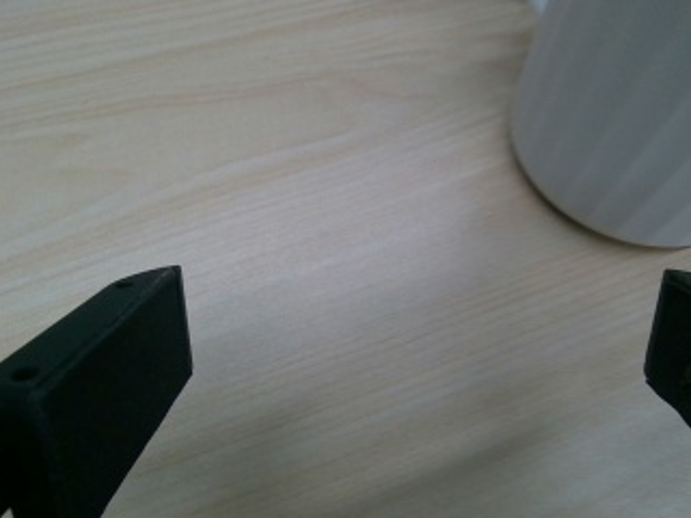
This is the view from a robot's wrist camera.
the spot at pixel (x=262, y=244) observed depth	0.138 m
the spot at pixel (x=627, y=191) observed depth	0.115 m
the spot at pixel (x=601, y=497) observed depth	0.104 m
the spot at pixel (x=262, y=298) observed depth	0.131 m
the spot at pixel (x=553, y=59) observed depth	0.114 m
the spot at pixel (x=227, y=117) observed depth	0.161 m
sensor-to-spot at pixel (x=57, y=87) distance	0.170 m
